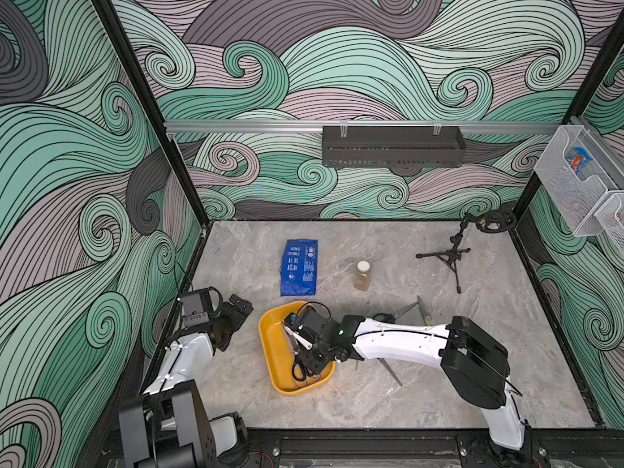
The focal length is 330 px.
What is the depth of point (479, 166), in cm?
110.5
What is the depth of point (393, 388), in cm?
84.7
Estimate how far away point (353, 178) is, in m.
1.142
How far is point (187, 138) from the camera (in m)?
1.019
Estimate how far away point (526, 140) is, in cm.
102.8
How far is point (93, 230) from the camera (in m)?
0.730
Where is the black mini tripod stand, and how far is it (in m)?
(489, 221), 0.882 m
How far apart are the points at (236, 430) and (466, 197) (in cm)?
103.6
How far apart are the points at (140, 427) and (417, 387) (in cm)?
63.7
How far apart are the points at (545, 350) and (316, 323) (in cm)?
67.8
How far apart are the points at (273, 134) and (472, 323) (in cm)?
81.2
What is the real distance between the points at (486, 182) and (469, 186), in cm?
5.9
